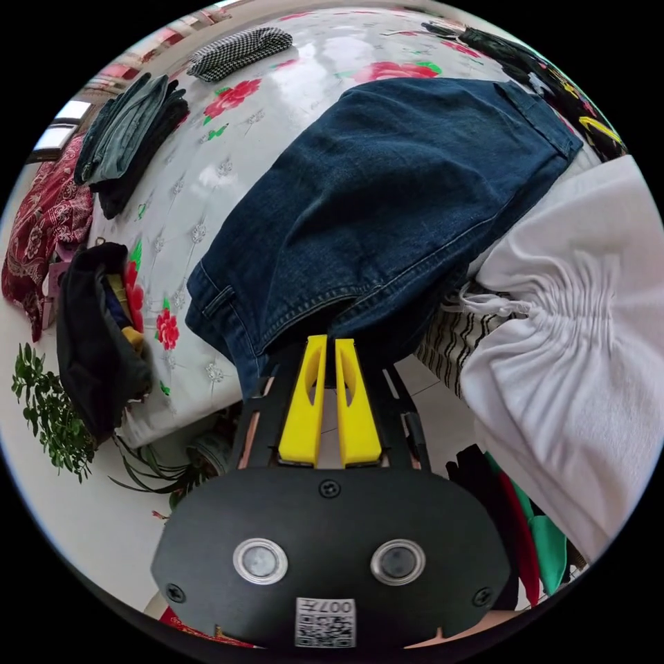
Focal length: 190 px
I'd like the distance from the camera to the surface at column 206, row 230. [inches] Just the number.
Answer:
10.8
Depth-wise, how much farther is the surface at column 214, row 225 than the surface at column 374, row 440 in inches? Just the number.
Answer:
8.1
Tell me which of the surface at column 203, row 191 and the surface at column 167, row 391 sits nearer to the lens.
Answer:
surface at column 203, row 191
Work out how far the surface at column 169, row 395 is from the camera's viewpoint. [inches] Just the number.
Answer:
14.3
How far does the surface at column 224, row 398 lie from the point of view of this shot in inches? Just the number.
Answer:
13.4
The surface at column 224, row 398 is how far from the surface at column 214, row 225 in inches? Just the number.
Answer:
12.8
